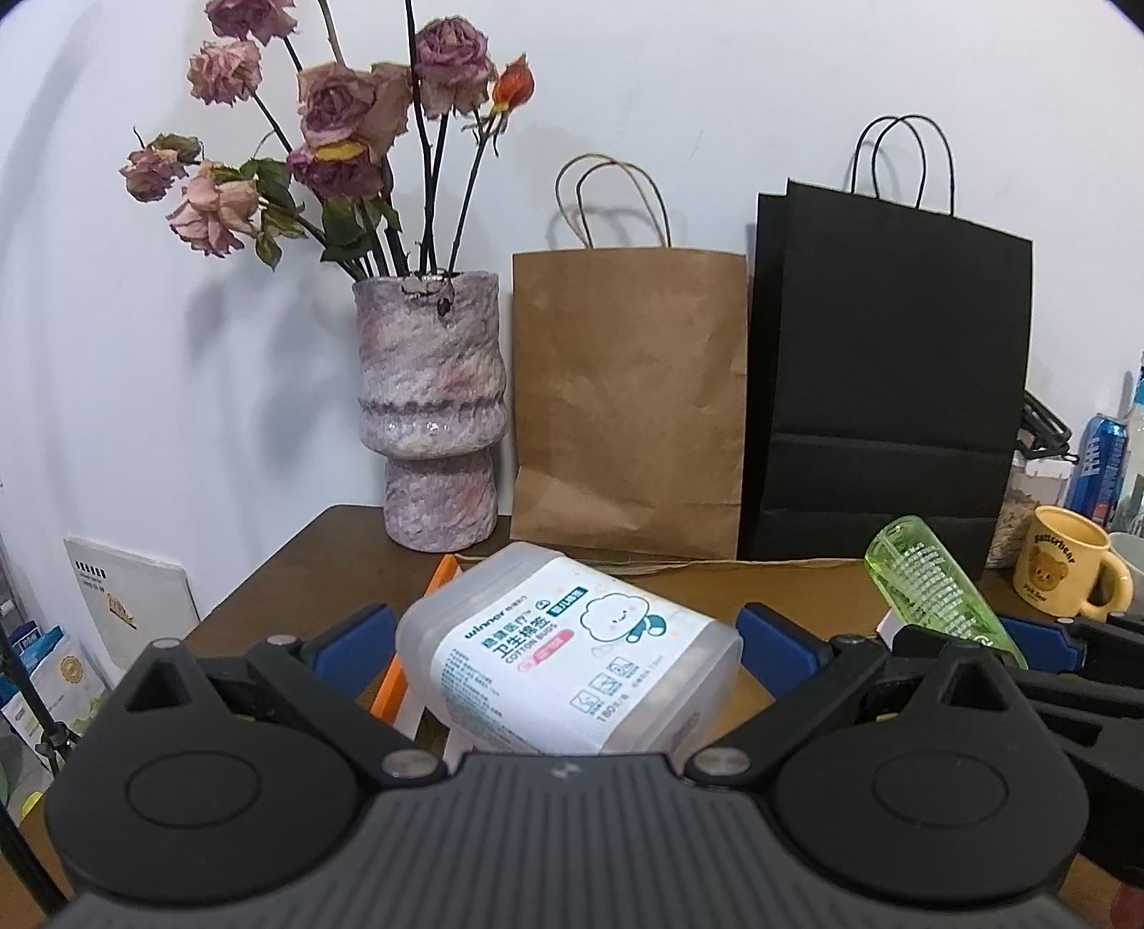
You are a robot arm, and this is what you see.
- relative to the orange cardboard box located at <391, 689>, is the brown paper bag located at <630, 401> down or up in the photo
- up
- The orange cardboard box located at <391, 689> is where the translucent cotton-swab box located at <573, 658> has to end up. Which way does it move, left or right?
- left
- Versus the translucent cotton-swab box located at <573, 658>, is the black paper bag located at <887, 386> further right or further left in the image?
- right
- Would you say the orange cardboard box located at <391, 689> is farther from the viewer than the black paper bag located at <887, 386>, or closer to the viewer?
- closer
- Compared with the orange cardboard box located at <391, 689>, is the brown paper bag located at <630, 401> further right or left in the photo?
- right
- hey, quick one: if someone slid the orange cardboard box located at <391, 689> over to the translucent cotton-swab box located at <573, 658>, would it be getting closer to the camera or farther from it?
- closer
